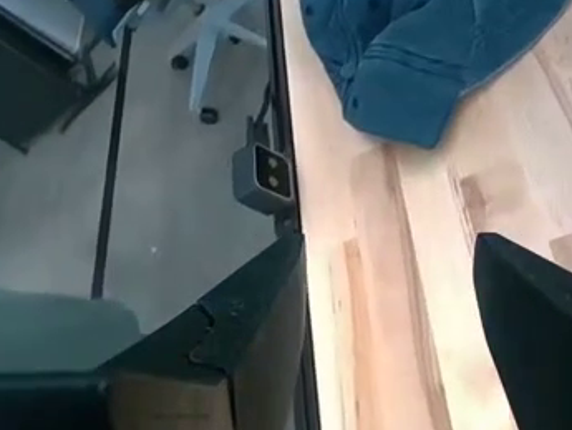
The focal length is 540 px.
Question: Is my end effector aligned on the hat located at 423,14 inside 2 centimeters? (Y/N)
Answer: N

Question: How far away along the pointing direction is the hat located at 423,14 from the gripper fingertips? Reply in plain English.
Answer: In the gripper's forward direction, the gap from the tips to the hat located at 423,14 measures 31.3 centimeters.

